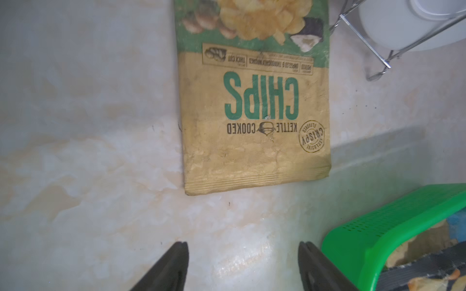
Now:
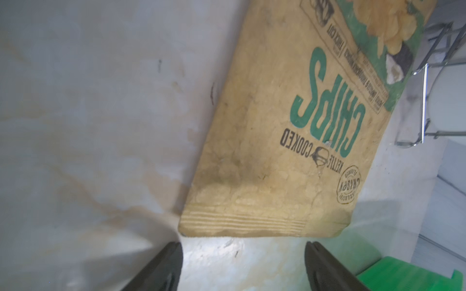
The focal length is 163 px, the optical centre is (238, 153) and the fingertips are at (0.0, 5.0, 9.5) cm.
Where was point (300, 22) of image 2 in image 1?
[207, 70]
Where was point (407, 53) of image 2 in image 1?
[313, 21]
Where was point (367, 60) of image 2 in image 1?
[272, 52]
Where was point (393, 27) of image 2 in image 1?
[285, 18]
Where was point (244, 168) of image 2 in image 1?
[209, 154]
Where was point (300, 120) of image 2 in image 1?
[235, 115]
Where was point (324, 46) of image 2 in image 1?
[230, 68]
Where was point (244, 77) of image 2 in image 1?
[188, 113]
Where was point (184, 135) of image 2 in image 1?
[174, 150]
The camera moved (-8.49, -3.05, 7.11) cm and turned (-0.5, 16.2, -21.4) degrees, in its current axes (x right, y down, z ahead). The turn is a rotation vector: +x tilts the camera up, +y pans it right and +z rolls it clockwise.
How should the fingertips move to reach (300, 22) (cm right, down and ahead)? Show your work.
Match in image 1: (207, 70)
Lens distortion: small
With the camera's turn undone = (207, 70) rotated by (0.5, -16.2, 21.4) degrees = (193, 47)
Shift in x = 193 - 300 = -107 px
Pixels from centre = 193 - 238 = -45 px
Depth = (focal length * move right - pixels from centre * move ahead) / shift = (163 * (-8.49) - (-45) * 7.11) / (-107) = (-1383.87 - (-319.95)) / (-107) = -1063.92 / (-107) = 9.9 cm
Right of the camera ~ 3.8 cm
Down from the camera ~ -7.5 cm
Offset = (right, down, depth) - fingertips = (3.8, -7.5, 9.9) - (0.0, 5.0, 9.5) = (3.8, -12.5, 0.4) cm
If I closed now, would that point be between the fingertips? no
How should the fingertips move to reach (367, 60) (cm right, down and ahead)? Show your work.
Match in image 1: (272, 52)
Lens distortion: small
With the camera's turn undone = (272, 52) rotated by (0.5, -16.2, 21.4) degrees = (260, 65)
Shift in x = 260 - 367 = -107 px
Pixels from centre = 260 - 238 = 22 px
Depth = (focal length * move right - pixels from centre * move ahead) / shift = (163 * (-8.49) - 22 * 7.11) / (-107) = (-1383.87 - 156.42) / (-107) = -1540.29 / (-107) = 14.4 cm
Right of the camera ~ 11.4 cm
Down from the camera ~ -7.8 cm
Offset = (right, down, depth) - fingertips = (11.4, -7.8, 14.4) - (0.0, 5.0, 9.5) = (11.4, -12.8, 4.9) cm
If I closed now, would that point be between the fingertips? no
